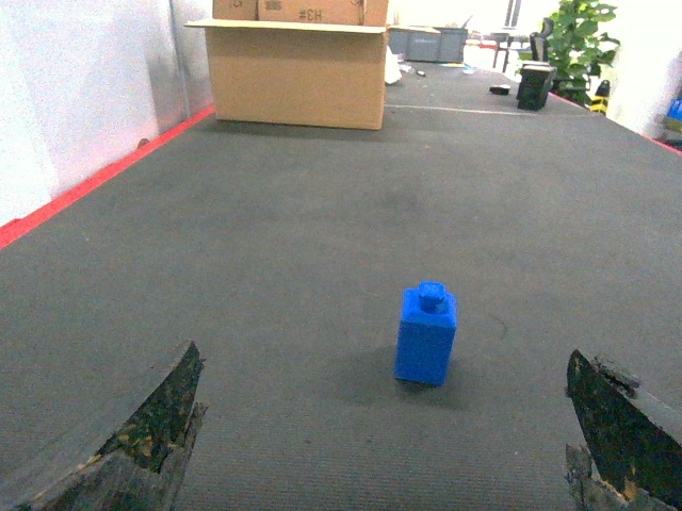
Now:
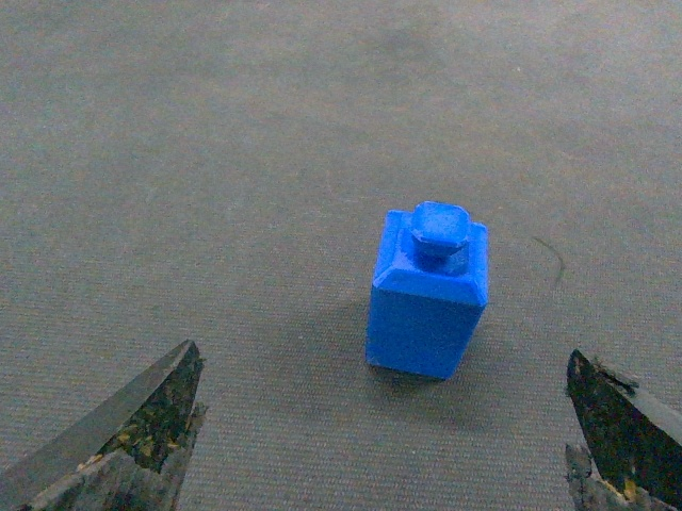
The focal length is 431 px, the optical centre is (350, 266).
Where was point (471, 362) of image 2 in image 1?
[454, 377]
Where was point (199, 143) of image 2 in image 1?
[275, 261]
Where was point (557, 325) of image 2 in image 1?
[503, 360]
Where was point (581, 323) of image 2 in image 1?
[517, 359]
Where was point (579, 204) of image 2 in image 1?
[517, 297]
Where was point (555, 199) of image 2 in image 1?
[502, 294]
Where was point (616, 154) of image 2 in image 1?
[541, 269]
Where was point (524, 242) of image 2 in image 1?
[483, 317]
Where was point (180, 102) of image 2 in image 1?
[257, 237]
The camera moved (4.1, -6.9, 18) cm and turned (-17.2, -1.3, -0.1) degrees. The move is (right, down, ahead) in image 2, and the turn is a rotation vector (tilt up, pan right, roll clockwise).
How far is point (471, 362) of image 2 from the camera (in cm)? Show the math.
Match in image 1: (454, 377)
Lens distortion: small
Corrected for the turn = (454, 377) rotated by (17.2, 1.3, 0.1) degrees = (461, 246)
Parallax in y = 246 - 362 = -116 px
Pixels from centre = 246 - 266 = -20 px
Depth = (focal length * move down - pixels from centre * move ahead) / parallax = (431 * (-6.9) - (-20) * 18) / (-116) = (-2973.9 - (-360)) / (-116) = -2613.9 / (-116) = 22.5 cm
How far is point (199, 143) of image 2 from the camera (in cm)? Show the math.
Match in image 1: (275, 261)
Lens distortion: small
Corrected for the turn = (275, 261) rotated by (17.2, 1.3, 0.1) degrees = (282, 127)
Parallax in x = 282 - 199 = 83 px
Pixels from centre = 282 - 350 = -68 px
Depth = (focal length * move right - pixels from centre * move ahead) / parallax = (431 * 4.1 - (-68) * 18) / 83 = (1767.1 - (-1224)) / 83 = 2991.1 / 83 = 36.0 cm
